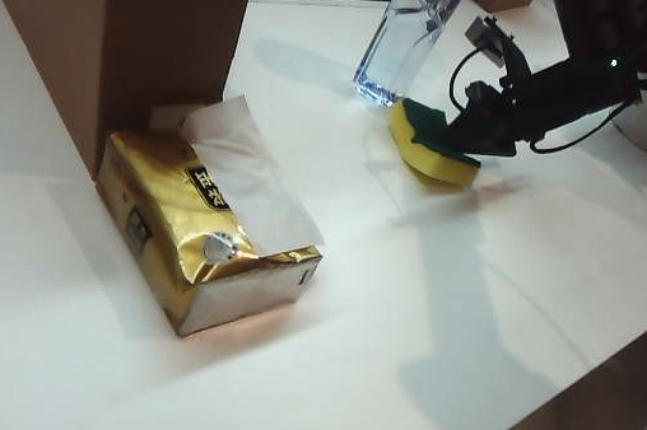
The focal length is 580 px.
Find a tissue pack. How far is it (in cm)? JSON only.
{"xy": [206, 275], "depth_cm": 34.9}
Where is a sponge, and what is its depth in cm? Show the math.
Location: (415, 122)
Edges: (398, 102), (458, 184)
Span in pixels = sqrt((458 - 398)^2 + (184 - 102)^2) = 102 px
Actual span: about 10.6 cm
Distance from the camera = focal length * actual span / span in pixels = 580 * 10.6 / 102 = 60.3 cm
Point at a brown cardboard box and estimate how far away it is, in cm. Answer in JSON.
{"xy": [116, 50], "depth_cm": 35.0}
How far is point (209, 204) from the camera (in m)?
0.373
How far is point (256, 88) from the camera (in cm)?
57.8
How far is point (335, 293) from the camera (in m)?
0.459
